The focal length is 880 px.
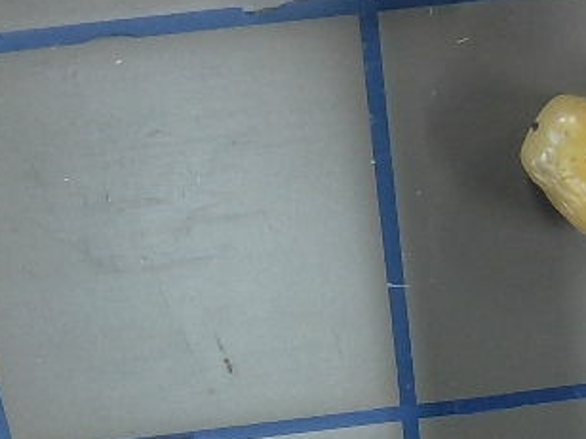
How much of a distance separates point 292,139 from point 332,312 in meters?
0.099

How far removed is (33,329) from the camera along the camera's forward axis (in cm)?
49.8

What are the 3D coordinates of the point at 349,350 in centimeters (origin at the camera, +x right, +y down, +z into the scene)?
(3.2, 7.4, 49.5)

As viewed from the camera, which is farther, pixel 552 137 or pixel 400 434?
pixel 400 434

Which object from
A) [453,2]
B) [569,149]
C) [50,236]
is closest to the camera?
[569,149]

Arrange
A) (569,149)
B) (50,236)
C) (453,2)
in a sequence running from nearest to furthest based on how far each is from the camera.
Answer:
(569,149) < (453,2) < (50,236)

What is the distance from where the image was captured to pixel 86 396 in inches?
19.89

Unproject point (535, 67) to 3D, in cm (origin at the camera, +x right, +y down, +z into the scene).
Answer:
(12.9, -8.2, 46.3)

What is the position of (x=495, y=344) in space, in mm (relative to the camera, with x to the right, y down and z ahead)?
(115, 72, 492)

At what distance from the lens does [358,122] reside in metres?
0.471

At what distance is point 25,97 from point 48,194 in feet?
0.167

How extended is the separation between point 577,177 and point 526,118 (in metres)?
0.053

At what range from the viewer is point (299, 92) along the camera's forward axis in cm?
46.9

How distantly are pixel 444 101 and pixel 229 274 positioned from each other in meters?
0.150

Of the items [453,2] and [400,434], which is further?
[400,434]

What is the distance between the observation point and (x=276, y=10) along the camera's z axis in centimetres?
46.2

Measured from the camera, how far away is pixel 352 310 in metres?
0.490

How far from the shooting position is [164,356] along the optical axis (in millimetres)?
499

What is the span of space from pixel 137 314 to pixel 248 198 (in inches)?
3.52

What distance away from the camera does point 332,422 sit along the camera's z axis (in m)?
0.505

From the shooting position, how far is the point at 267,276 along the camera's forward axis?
48.8 centimetres

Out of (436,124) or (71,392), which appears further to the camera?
(71,392)

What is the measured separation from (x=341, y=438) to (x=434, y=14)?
24.3 cm
